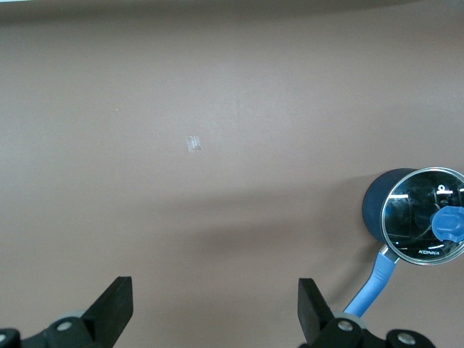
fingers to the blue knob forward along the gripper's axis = 27 cm.
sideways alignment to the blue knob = Right 34 cm.
